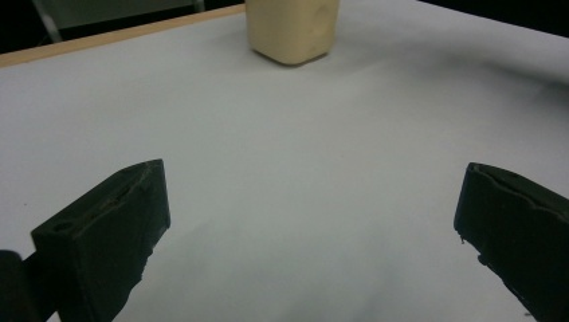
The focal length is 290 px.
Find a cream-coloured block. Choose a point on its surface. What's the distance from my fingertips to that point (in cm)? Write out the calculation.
Where the fingertips would meet: at (309, 180), depth ≈ 11.4 cm
Cream-coloured block: at (291, 24), depth ≈ 28.9 cm
Ahead = object depth − fingertip depth = 28.9 − 11.4 = 17.5 cm
Right of the fingertips ≈ -0.2 cm
Down from the fingertips ≈ -14.4 cm
Distance = √(ahead² + right² + down²) = √(17.5² + (-0.2)² + (-14.4)²) = 22.7 cm
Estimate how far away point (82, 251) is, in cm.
5.6
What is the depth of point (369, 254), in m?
0.17
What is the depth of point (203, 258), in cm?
15.9
